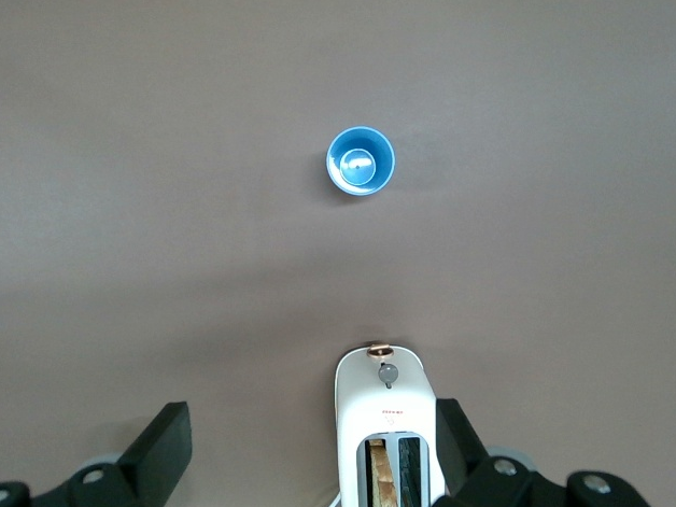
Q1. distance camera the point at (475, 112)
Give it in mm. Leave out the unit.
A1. 596

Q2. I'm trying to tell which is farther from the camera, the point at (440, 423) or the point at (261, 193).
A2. point at (261, 193)

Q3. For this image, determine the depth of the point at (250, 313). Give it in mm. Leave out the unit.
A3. 647

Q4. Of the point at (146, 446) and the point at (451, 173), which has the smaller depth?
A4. point at (146, 446)

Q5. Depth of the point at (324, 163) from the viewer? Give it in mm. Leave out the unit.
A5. 612

